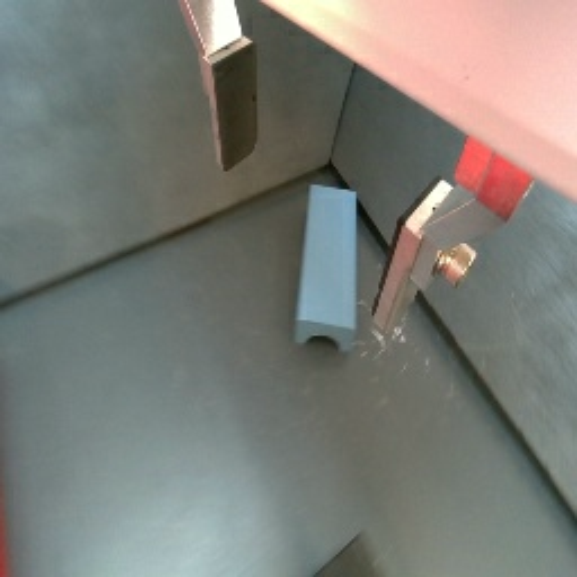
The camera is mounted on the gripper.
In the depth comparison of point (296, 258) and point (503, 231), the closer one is point (503, 231).
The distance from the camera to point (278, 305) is 26.1 cm.
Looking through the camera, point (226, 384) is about 23.1 cm away.
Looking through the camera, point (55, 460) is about 20.5 cm away.
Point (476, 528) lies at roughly 19.8 cm from the camera.
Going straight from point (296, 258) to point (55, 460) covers 18.9 cm.
